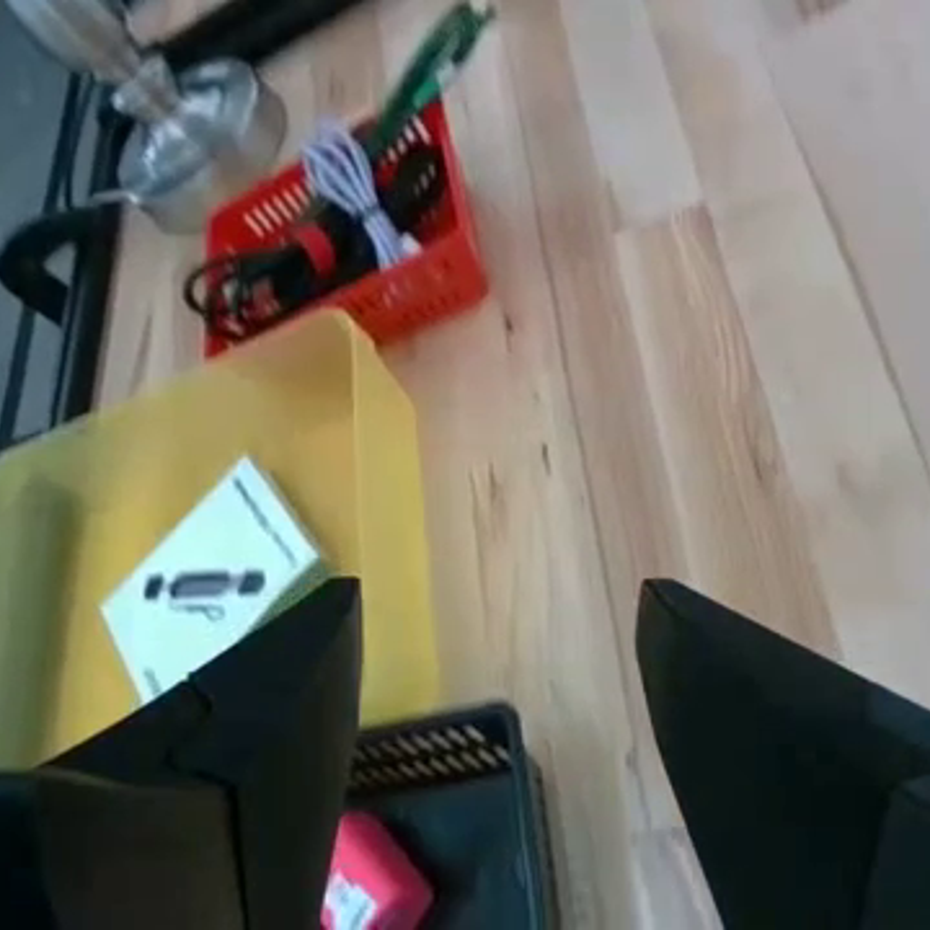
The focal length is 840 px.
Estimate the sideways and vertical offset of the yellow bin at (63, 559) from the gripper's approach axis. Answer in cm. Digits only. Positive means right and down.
(-22.8, 16.0)
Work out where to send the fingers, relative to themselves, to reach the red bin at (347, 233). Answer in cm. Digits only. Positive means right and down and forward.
(-5.4, -2.4, 35.4)
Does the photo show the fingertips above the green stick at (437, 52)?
no
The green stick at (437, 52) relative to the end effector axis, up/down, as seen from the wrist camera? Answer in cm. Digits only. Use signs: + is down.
-10.8
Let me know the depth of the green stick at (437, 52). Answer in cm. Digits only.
39.2
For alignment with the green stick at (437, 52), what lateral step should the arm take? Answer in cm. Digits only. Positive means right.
-0.7
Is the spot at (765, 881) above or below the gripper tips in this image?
below
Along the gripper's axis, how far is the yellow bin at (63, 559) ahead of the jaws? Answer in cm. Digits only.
34.8
